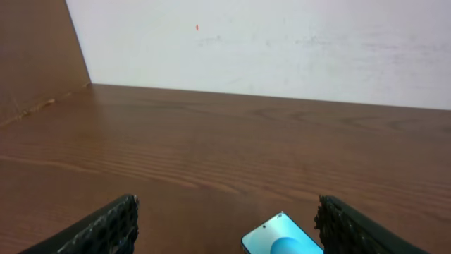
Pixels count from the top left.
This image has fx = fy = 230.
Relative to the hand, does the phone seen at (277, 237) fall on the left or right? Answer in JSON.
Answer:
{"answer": "right"}
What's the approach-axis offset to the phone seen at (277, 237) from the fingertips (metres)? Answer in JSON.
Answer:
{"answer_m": 0.104}
